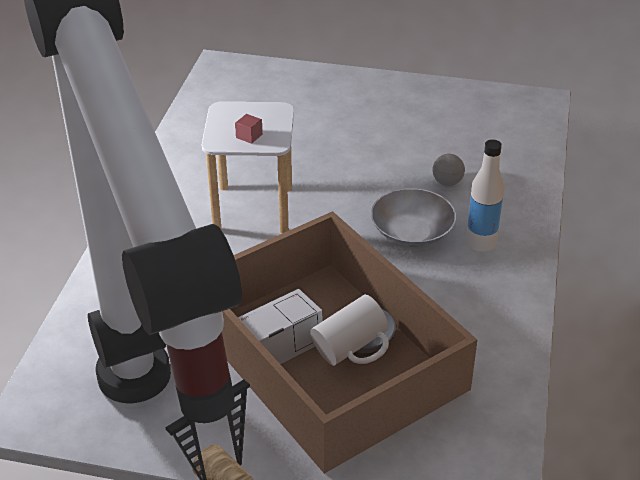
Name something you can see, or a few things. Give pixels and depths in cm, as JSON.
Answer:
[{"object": "bowl", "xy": [413, 216], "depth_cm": 212.6}, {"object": "bottle", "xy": [486, 201], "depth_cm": 197.3}]

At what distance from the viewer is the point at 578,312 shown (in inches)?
110.90

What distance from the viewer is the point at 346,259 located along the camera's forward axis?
1957mm

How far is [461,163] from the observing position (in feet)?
7.14

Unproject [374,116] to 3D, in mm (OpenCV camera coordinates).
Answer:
(123, -278, 2405)

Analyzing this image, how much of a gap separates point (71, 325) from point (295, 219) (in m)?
0.49

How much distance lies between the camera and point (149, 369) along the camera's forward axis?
1.77 metres

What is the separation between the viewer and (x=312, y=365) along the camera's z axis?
1.82m

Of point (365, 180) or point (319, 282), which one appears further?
point (365, 180)

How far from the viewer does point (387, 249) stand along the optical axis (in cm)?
205.8

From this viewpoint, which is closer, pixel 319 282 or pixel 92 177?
pixel 92 177

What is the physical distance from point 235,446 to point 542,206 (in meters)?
1.05

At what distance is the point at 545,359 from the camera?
1836mm

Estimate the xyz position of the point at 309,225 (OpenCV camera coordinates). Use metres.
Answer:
(-0.019, -0.026, 1.926)

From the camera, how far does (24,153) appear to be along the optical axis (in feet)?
11.06

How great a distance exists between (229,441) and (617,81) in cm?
245.6

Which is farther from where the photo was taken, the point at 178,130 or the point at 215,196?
the point at 178,130

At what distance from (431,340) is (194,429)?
64.8 centimetres
